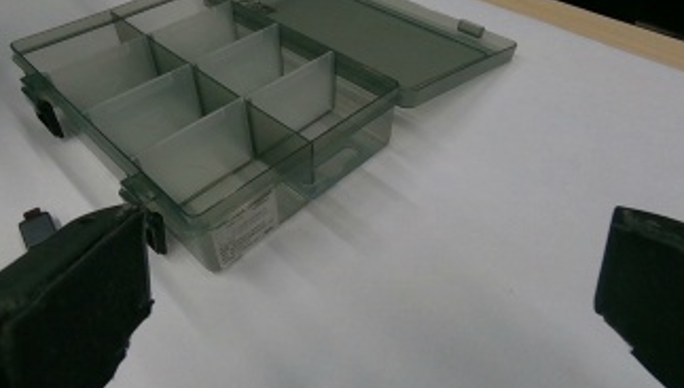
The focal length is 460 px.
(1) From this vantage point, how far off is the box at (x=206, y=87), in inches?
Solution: 9.8 inches
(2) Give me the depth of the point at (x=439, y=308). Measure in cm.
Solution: 19.9 centimetres
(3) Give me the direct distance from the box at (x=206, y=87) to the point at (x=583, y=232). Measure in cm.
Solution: 20.8 centimetres
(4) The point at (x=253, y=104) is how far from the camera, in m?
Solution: 0.225 metres
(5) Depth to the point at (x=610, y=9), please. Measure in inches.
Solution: 50.2 inches
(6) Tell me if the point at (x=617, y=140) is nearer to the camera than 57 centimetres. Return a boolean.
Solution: true
